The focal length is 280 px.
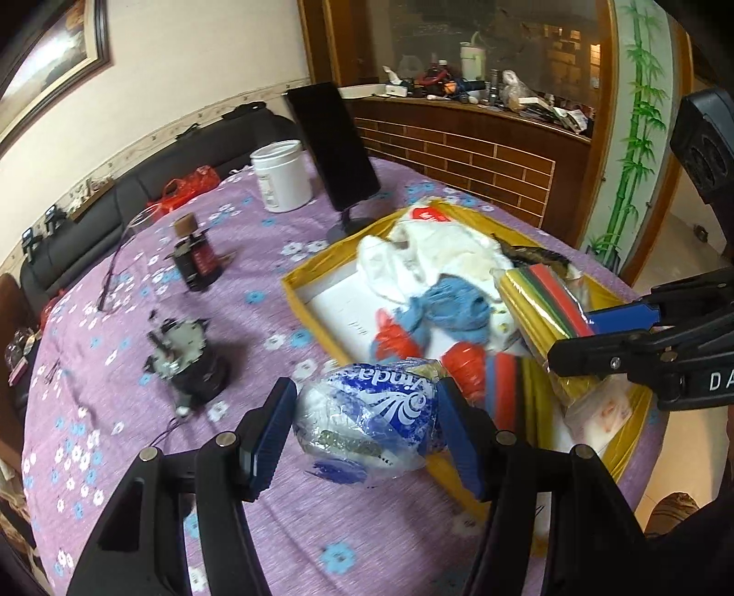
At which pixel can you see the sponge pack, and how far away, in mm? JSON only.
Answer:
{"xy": [546, 303], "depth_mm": 128}

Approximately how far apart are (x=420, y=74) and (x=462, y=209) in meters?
1.051

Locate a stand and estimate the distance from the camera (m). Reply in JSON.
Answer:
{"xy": [335, 147], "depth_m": 0.284}

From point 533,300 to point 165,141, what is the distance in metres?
1.792

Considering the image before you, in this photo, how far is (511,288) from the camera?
0.448ft

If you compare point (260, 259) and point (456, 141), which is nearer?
point (260, 259)

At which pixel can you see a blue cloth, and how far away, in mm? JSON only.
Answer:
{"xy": [454, 307], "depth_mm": 204}

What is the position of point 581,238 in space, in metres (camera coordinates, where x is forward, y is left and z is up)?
(0.738, -0.736, 0.239)

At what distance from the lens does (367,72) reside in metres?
1.118

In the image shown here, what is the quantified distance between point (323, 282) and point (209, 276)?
15.9 centimetres

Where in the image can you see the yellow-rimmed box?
(298,294)

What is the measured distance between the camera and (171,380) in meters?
0.184

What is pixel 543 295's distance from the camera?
0.132m

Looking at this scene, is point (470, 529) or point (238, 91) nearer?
point (470, 529)

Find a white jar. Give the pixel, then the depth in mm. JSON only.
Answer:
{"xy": [282, 177], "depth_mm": 392}

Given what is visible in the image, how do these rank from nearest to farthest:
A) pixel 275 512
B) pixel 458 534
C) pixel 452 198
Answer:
pixel 458 534 < pixel 275 512 < pixel 452 198

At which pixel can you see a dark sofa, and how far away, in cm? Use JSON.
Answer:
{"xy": [138, 197], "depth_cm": 96.0}

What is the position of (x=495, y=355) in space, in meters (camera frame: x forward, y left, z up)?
(0.176, -0.088, -0.032)

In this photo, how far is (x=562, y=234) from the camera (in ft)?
2.526

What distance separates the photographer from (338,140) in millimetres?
284

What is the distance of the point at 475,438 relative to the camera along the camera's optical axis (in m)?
0.076

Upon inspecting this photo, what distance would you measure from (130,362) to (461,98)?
1145mm

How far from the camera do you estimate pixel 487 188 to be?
0.879m
